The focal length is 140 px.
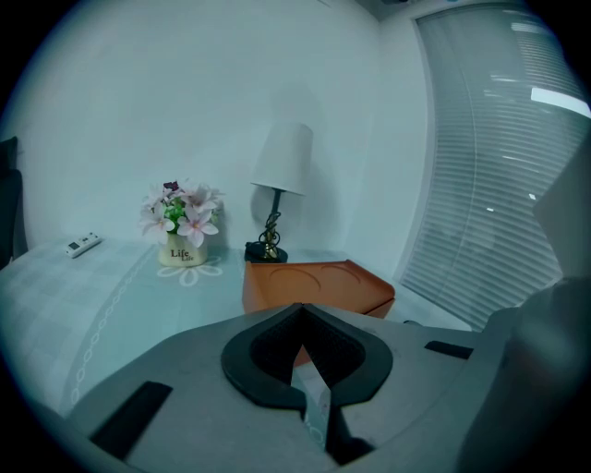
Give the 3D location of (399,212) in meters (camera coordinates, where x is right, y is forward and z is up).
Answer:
(0.384, 0.456, 0.084)

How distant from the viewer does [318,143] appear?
1.470 ft

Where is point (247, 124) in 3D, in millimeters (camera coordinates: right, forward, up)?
(-144, 331, 324)

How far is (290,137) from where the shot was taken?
28.1 cm

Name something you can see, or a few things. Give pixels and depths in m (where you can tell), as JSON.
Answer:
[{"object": "white lamp", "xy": [277, 186], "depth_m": 0.290}, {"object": "flower pot", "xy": [182, 227], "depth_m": 0.195}, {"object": "remote", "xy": [83, 244]}]

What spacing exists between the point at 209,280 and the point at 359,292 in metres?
0.288

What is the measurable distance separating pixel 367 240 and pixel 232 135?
2.043 feet

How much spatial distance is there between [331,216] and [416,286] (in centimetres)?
42.3

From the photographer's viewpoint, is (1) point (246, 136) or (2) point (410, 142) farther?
(2) point (410, 142)

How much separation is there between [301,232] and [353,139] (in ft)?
1.515

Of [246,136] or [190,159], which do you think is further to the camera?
[246,136]

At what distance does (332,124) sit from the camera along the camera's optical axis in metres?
0.446

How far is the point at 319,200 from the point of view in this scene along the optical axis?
0.525 metres

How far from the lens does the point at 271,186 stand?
0.947 feet

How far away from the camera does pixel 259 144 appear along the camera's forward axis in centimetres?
36.8

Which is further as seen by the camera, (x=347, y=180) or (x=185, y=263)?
(x=347, y=180)

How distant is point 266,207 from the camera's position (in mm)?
440

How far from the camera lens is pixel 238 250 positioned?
1.364 feet
